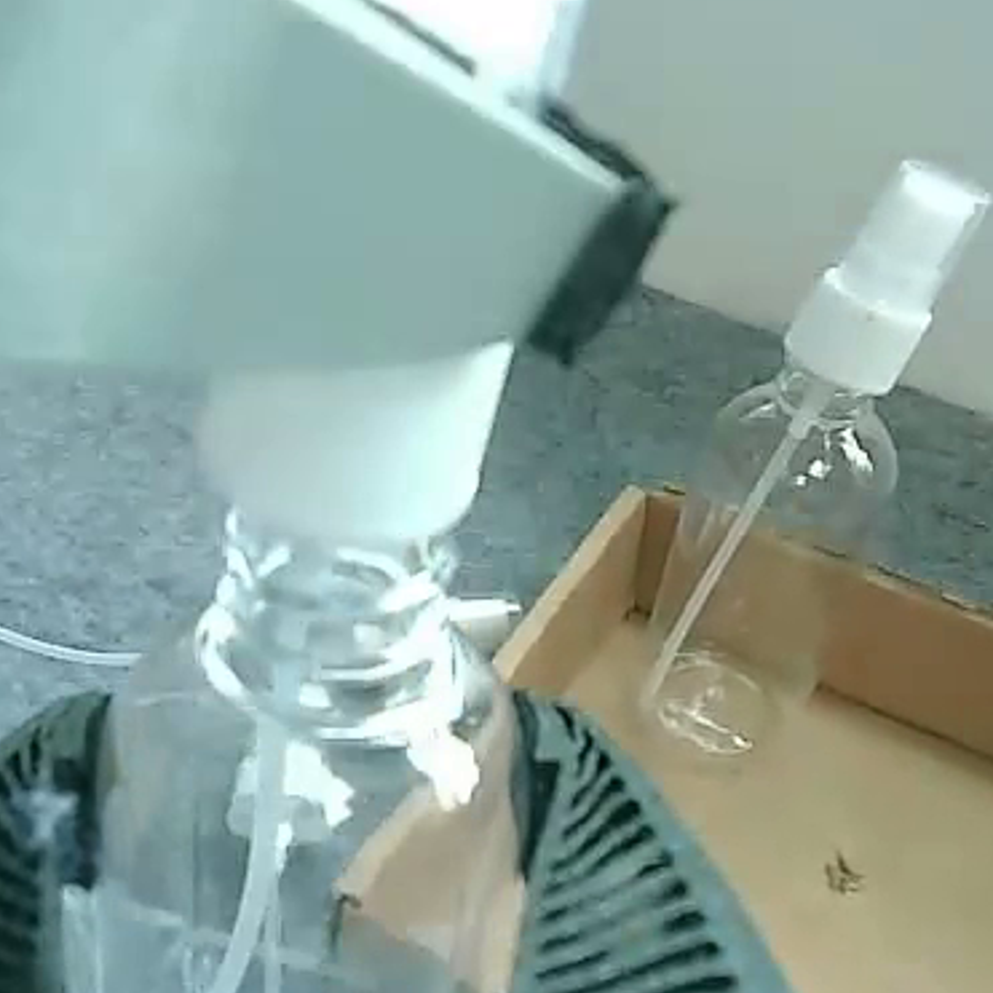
Taking image rows numbered from the bottom, is the row of the white cap at (865, 317) minus the row of the bottle at (793, 480) negative or positive? Positive.
Suppose the bottle at (793, 480) gets flicked horizontally so it leaves the picture as soon as possible. Does it go left or right? Right.
